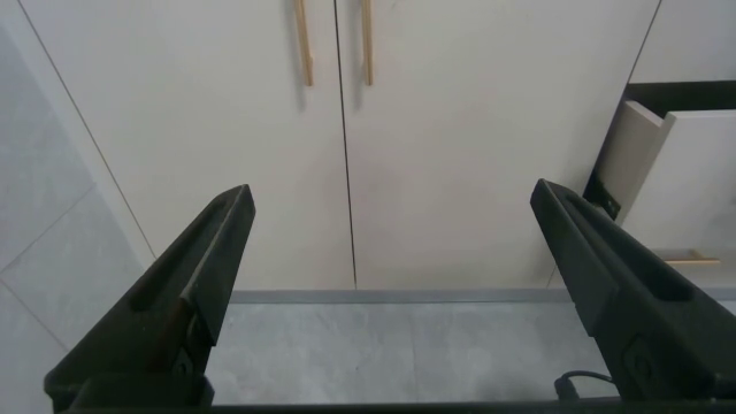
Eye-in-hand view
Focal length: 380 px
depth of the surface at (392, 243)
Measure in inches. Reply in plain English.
The range from the camera to the surface at (392, 243) is 27.9 inches.
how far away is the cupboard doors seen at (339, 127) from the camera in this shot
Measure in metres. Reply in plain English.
From the viewpoint of this photo, the cupboard doors seen at (339, 127) is 0.561 metres away.
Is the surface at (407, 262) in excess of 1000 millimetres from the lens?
No
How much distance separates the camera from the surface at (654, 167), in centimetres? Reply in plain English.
In camera coordinates, the surface at (654, 167) has a depth of 50.8 centimetres.
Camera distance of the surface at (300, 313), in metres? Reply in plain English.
The depth of the surface at (300, 313) is 0.866 metres.
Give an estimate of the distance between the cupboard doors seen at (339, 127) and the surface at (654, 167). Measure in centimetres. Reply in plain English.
The actual distance between the cupboard doors seen at (339, 127) and the surface at (654, 167) is close to 43.9 centimetres.
